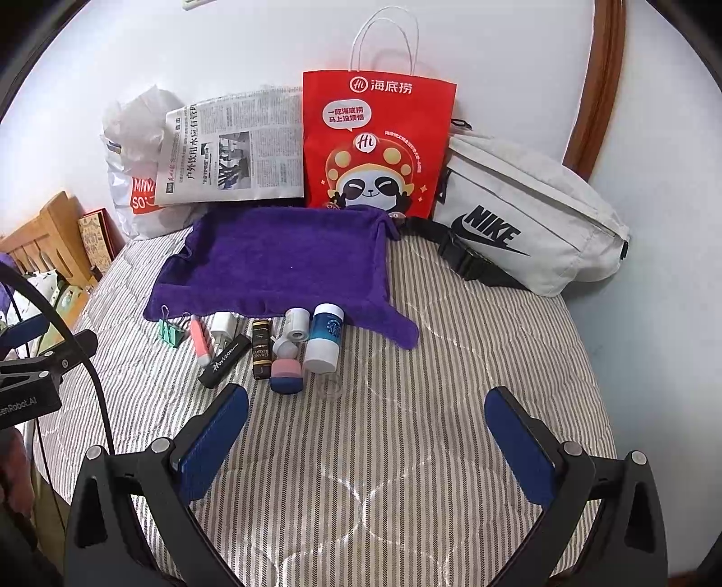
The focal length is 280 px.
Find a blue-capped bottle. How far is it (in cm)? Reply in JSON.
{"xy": [323, 337], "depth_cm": 29.4}
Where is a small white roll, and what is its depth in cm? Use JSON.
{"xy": [297, 323], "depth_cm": 31.2}
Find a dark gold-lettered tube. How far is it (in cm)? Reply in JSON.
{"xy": [261, 349], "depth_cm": 30.6}
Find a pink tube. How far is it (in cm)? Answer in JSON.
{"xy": [199, 338], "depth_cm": 30.6}
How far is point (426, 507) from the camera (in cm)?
21.2
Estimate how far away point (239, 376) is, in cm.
29.1
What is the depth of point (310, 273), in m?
0.40
